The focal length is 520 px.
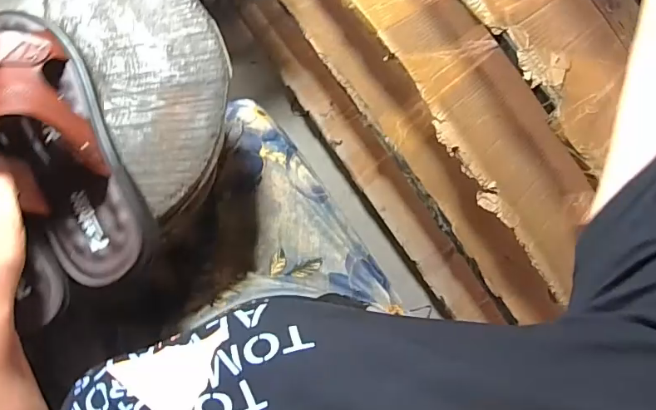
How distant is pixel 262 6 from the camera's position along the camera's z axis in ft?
3.657

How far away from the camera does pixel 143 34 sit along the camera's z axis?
48.4cm

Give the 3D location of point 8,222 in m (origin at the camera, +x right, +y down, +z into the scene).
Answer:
(-0.235, 0.024, 0.330)

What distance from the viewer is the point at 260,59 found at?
3.891 ft

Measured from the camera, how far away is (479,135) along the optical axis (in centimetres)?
77.5

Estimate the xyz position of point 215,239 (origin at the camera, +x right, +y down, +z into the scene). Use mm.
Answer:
(-148, 49, 673)

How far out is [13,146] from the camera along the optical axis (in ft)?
1.328

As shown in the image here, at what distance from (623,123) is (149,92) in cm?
41.9

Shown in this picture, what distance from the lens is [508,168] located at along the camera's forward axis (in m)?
0.782

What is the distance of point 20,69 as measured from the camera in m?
0.362

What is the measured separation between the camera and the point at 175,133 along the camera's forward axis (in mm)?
472

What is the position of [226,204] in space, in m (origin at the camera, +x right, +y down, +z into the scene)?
(-0.133, 0.001, 0.667)

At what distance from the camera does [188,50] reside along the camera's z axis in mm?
490

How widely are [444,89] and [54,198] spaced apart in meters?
0.586
